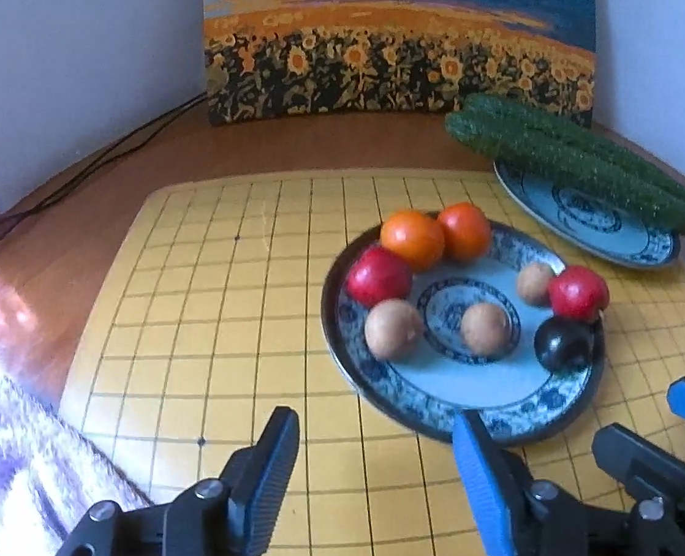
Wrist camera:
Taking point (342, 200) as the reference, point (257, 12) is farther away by 0.064 m.
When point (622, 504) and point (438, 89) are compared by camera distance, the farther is point (438, 89).
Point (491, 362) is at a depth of 0.166 m.
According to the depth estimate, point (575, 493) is 0.120 m from the camera.
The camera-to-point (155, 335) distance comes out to 0.186 m.
